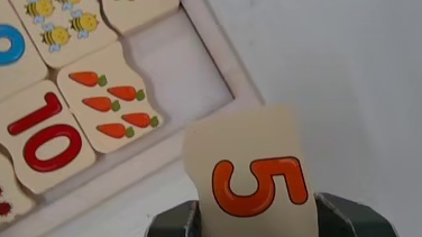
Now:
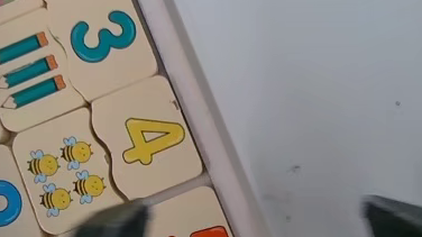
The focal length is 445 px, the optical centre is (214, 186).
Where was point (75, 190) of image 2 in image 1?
[72, 27]
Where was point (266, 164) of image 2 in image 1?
out of view
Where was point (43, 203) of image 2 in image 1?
[44, 41]
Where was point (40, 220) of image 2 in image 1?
[44, 56]
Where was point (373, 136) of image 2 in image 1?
out of view
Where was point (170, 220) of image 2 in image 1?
[157, 46]
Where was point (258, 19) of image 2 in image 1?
out of view
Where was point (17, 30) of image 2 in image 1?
out of view
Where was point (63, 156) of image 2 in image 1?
out of view
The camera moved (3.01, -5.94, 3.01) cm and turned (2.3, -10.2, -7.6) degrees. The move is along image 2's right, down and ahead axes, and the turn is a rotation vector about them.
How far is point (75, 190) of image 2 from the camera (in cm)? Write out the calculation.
Same point in image 1: (72, 27)
Lens distortion: small
With the camera's turn undone = (72, 27) rotated by (-2.3, 10.2, 7.6) degrees = (176, 41)
Parallax in y = 41 − 190 = -149 px
Pixels from centre = 41 − 186 = -145 px
Depth = (focal length × move down − pixels from centre × move ahead) ÷ parallax = (445 × (-5.94) − (-145) × 3.01) ÷ (-149) = (-2643.3 − (-436.45)) ÷ (-149) = -2206.85 ÷ (-149) = 14.8 cm
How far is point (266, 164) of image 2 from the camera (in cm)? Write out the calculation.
Same point in image 1: out of view, so can't triangulate
Depth by eye ≈ 14.6 cm
